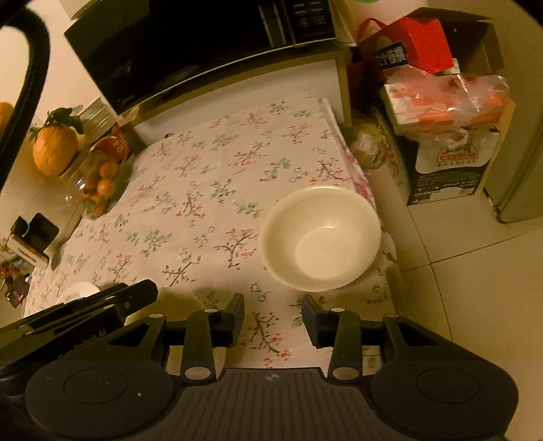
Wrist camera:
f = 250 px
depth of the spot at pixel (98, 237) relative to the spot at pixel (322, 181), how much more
Approximately 77 millimetres.

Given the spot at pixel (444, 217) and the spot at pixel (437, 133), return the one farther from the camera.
Probably the spot at pixel (444, 217).

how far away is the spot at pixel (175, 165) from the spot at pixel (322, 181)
They're about 274 millimetres apart.

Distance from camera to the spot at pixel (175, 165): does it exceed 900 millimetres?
no

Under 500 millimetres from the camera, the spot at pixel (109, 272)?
yes

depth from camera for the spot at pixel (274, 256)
The depth is 243 millimetres.

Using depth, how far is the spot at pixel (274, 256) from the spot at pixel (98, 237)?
I get 355 millimetres.

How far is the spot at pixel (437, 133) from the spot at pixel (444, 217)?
Best guess: 287 millimetres.

